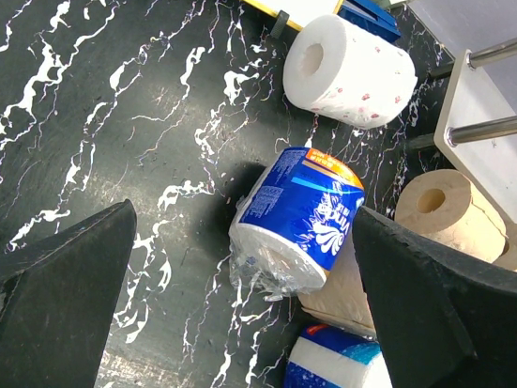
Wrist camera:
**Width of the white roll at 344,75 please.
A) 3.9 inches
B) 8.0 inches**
A)

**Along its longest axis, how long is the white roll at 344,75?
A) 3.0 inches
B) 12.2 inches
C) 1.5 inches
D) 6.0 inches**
D)

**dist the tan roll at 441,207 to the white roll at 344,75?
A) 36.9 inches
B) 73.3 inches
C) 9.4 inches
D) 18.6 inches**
C)

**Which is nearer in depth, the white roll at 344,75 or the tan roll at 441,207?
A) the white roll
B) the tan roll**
A)

